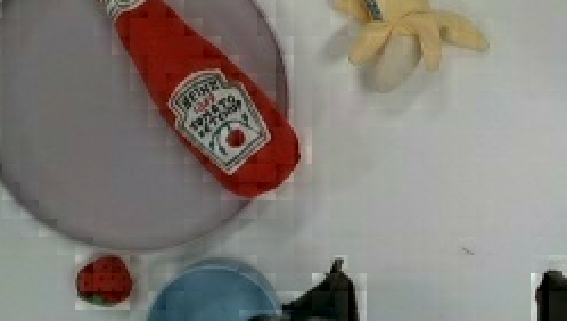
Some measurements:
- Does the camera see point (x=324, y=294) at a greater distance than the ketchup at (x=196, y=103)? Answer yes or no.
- No.
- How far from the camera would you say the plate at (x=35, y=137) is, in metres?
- Roughly 0.565 metres.
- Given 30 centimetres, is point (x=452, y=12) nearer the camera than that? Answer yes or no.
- No.
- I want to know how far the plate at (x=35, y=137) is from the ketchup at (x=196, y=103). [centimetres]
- Looks like 14.4 centimetres.
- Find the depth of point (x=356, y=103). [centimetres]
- Depth: 57.6 centimetres.
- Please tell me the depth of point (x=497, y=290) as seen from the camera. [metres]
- The depth is 0.571 metres.
